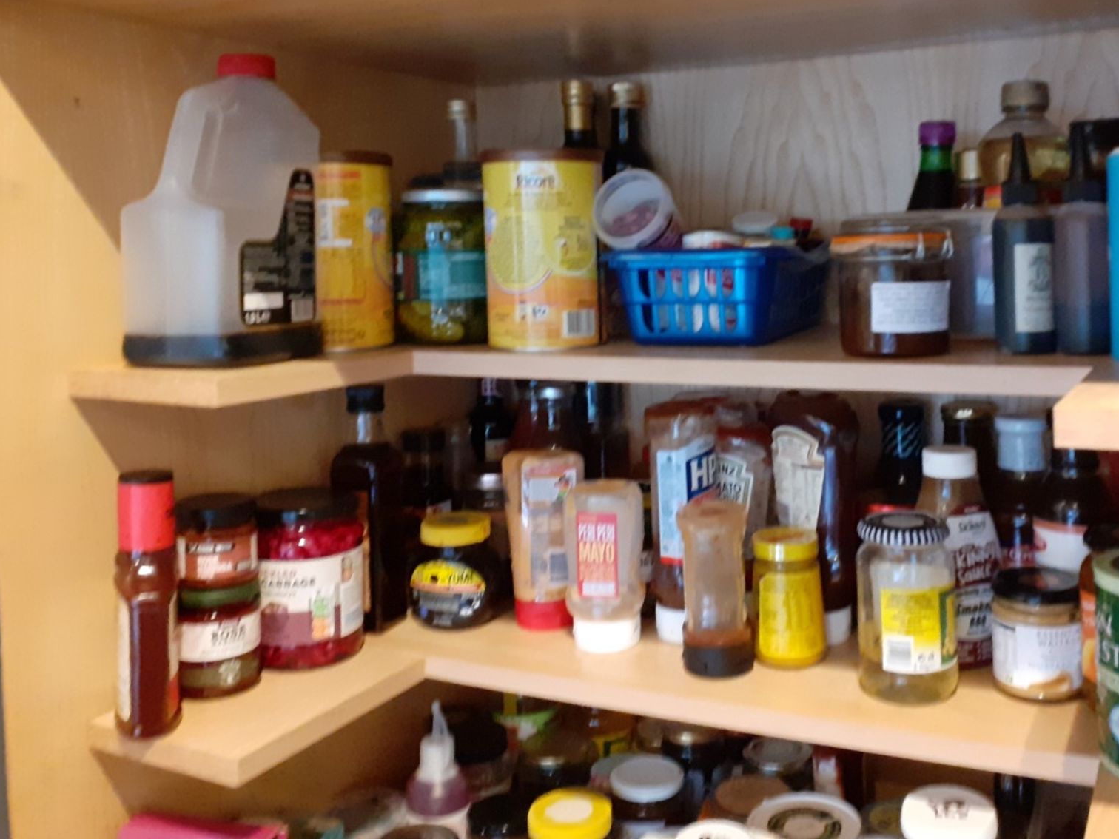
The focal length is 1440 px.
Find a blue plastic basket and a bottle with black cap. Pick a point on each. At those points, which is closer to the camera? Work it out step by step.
Blue plastic basket: pixel (720, 292), depth ~ 109.1 cm
Bottle with black cap: pixel (1081, 258), depth ~ 97.5 cm
Compare the depths: 97.5 < 109.1
Closer to the camera: bottle with black cap
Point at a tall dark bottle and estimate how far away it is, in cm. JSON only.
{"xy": [146, 607], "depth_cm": 99.0}
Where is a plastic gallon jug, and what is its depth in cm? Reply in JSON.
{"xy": [226, 228], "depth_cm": 104.3}
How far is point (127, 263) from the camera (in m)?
1.061
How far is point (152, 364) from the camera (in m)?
1.031
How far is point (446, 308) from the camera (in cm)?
117.9
